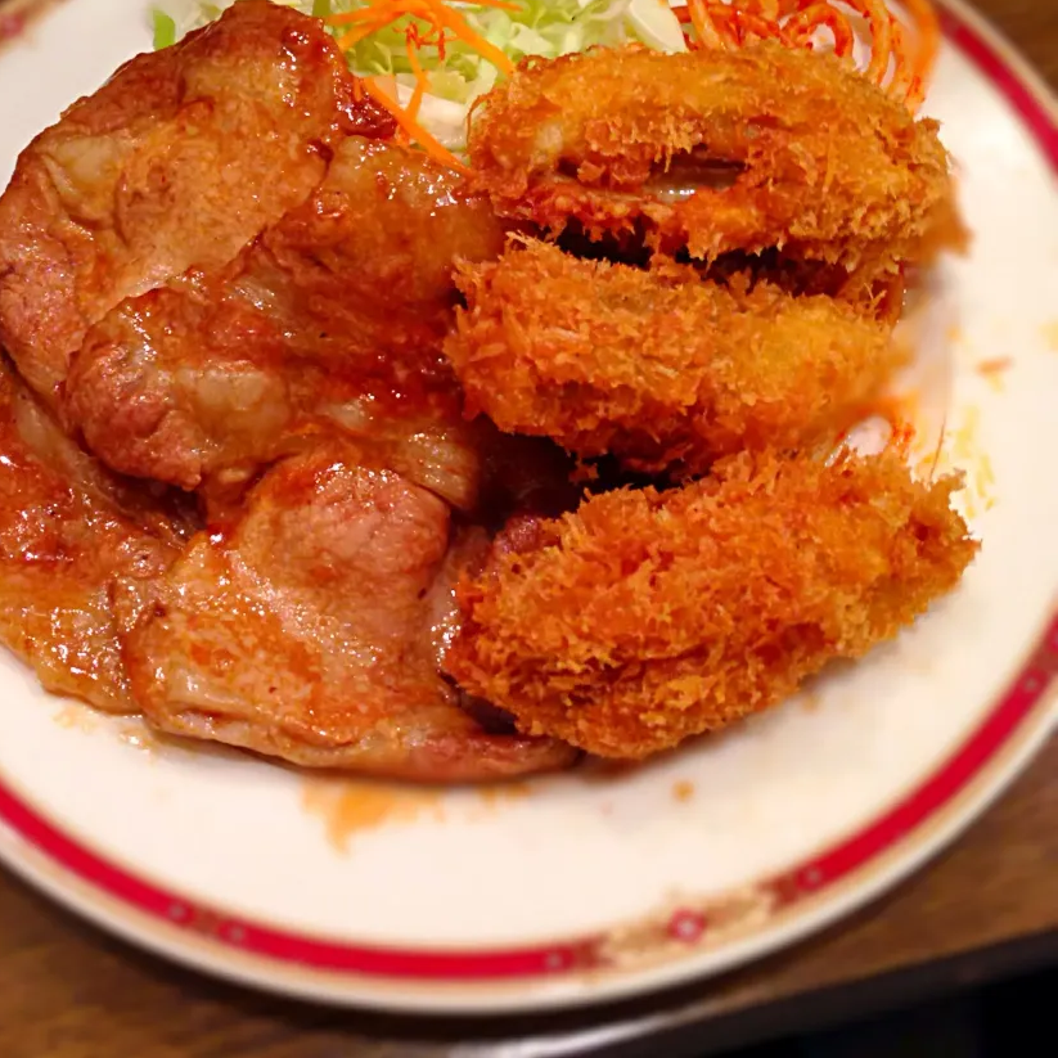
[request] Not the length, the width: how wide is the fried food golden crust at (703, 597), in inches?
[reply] ~1.5 in
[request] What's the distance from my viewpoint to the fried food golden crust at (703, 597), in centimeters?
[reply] ~27.2 cm
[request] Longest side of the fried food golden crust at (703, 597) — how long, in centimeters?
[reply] ~8.8 cm
